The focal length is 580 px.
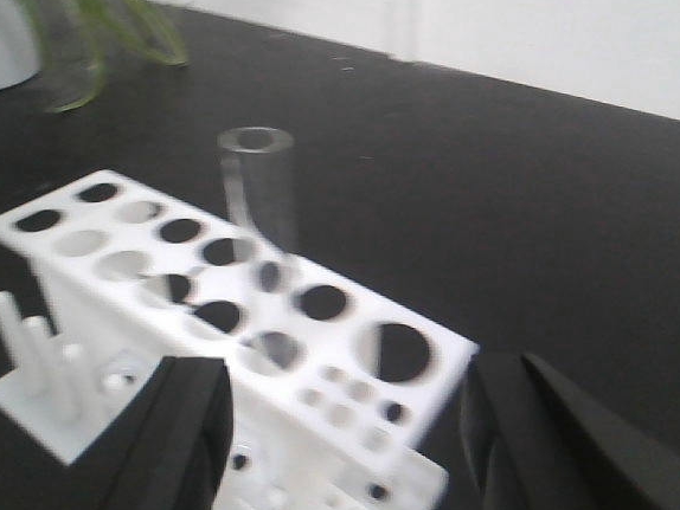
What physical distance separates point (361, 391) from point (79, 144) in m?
0.449

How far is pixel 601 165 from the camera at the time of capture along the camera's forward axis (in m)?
0.546

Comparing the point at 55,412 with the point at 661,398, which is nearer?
the point at 55,412

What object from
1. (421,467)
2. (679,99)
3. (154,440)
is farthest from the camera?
(679,99)

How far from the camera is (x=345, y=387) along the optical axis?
213 mm

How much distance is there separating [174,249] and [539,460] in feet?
0.709

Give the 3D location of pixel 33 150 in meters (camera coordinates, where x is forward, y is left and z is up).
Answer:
(0.544, 0.281, 0.096)

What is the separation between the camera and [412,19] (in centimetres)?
74.1

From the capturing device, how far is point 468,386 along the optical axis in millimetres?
110

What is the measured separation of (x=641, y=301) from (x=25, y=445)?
375 millimetres

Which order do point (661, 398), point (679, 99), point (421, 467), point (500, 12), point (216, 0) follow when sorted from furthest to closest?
point (216, 0), point (500, 12), point (679, 99), point (661, 398), point (421, 467)

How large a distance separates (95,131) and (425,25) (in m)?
0.422

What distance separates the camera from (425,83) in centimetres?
70.2

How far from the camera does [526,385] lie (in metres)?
0.103

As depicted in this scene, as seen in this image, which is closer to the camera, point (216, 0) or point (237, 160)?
point (237, 160)

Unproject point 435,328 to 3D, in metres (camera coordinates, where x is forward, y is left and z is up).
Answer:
(0.235, -0.038, -0.029)

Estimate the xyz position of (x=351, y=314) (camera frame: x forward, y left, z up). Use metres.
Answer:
(0.240, -0.005, -0.024)

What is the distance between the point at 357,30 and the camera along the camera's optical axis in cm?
80.0

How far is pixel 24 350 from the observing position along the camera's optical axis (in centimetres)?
29.3

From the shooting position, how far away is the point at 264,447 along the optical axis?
0.786 feet

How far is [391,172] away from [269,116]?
0.167 m

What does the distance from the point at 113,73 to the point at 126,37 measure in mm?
61

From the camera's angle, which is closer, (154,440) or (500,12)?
(154,440)
